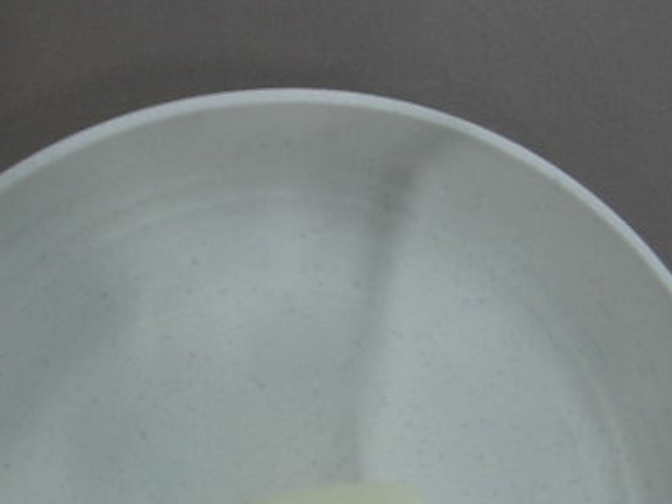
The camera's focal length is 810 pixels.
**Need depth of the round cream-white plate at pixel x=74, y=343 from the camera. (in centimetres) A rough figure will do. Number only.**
18

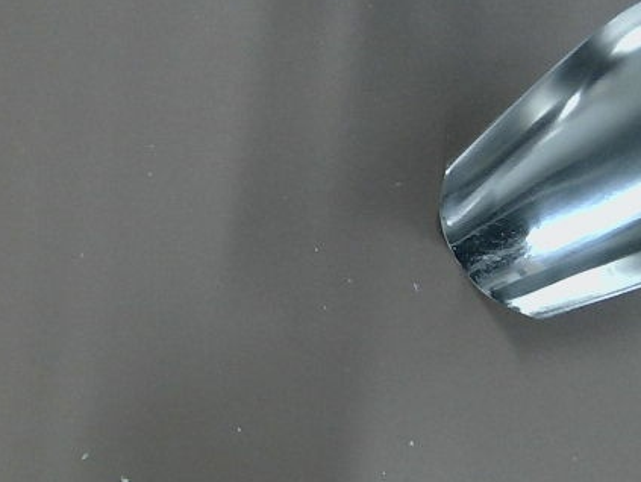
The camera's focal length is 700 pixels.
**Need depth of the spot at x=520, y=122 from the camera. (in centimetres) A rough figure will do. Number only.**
28

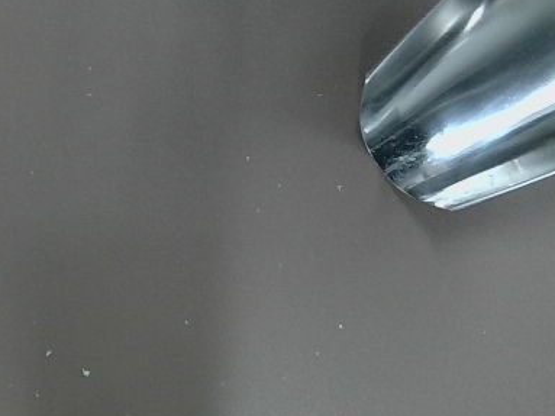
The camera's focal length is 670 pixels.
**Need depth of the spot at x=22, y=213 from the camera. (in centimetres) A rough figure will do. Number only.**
31

